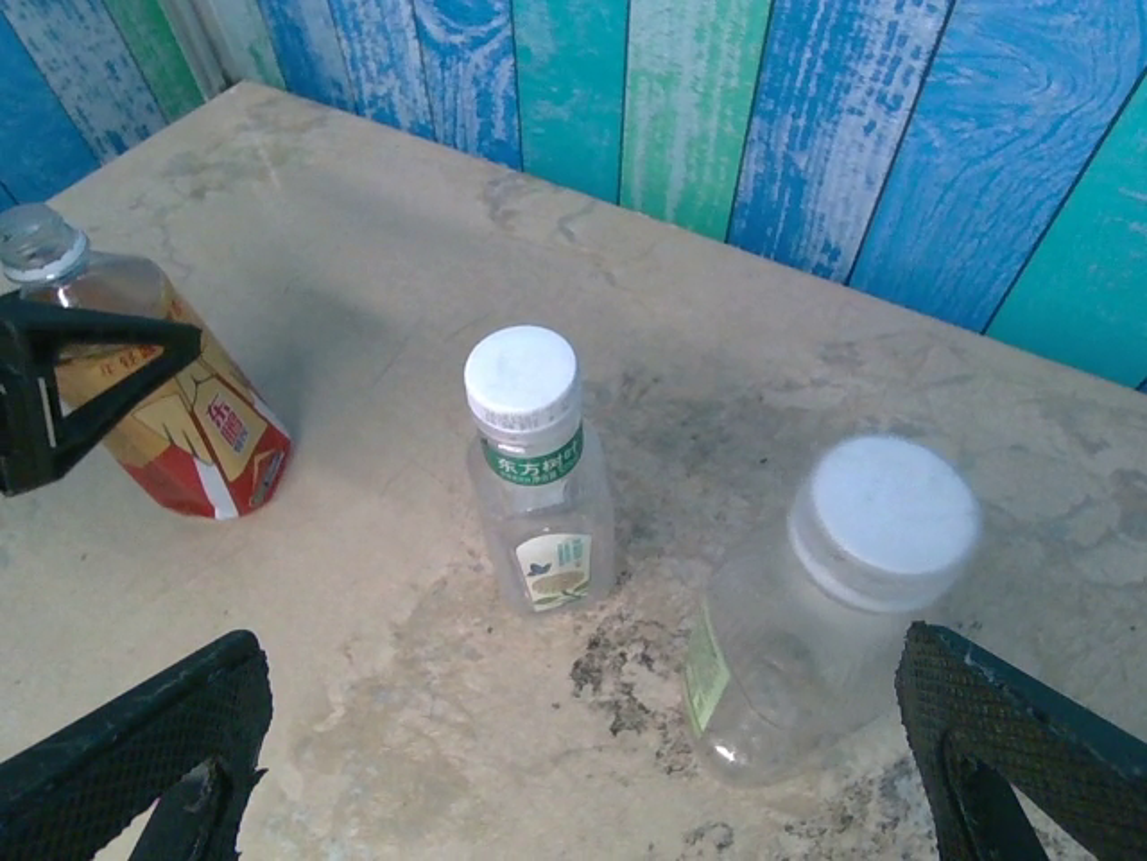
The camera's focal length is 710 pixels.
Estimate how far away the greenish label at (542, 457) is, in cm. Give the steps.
Real size ≈ 3.5 cm
Edges: (489, 466), (581, 452)
Size in pixels = √((581 − 489)² + (466 − 452)²) = 93 px
Depth = focal length × real size / size in pixels = 710 × 3.5 / 93 = 26.7 cm
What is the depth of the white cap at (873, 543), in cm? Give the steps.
Real size ≈ 4.1 cm
Edges: (842, 600), (927, 450)
Size in pixels = √((927 − 842)² + (600 − 450)²) = 172 px
Depth = focal length × real size / size in pixels = 710 × 4.1 / 172 = 16.9 cm
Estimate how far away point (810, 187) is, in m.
0.47
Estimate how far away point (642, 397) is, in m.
0.44
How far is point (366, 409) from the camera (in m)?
0.44
